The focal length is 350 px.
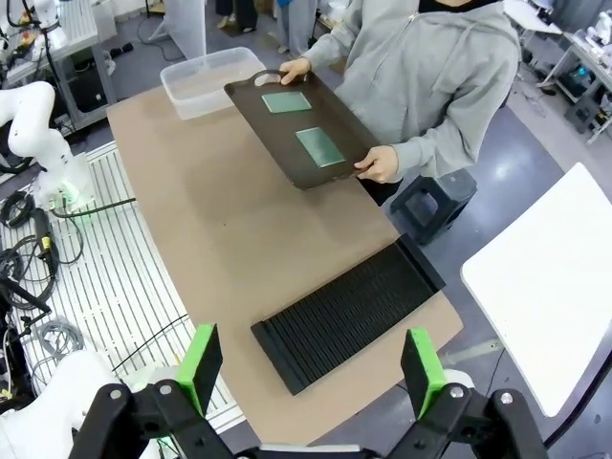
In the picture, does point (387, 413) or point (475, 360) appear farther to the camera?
point (475, 360)

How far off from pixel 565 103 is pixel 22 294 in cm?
525.2

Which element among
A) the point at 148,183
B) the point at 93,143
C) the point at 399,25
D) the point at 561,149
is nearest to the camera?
the point at 399,25

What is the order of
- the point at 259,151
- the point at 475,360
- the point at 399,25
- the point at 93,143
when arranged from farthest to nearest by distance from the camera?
the point at 93,143 > the point at 475,360 > the point at 259,151 > the point at 399,25

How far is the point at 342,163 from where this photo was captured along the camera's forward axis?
0.787 m

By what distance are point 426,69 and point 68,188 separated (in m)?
1.089

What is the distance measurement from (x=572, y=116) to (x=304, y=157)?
4188mm

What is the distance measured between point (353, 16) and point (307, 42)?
5.989ft

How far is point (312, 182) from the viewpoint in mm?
714

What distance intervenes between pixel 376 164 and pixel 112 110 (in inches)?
35.27

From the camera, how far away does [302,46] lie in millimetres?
2393

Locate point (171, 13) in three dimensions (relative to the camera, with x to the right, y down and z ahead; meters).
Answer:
(-1.082, -1.830, 2.177)

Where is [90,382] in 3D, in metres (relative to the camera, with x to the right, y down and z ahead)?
(-0.329, 0.216, 0.417)

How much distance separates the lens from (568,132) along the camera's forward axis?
296.3cm

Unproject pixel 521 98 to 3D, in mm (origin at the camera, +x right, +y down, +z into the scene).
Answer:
(2385, -1574, 3009)

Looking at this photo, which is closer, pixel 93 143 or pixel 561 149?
pixel 93 143

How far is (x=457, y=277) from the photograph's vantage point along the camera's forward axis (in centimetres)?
189.7

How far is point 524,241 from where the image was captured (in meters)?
1.008

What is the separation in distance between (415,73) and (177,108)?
0.685 meters

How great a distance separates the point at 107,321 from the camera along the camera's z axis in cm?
83.1

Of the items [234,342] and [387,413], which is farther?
[387,413]

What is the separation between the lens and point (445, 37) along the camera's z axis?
614 millimetres

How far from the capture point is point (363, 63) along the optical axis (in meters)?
0.798
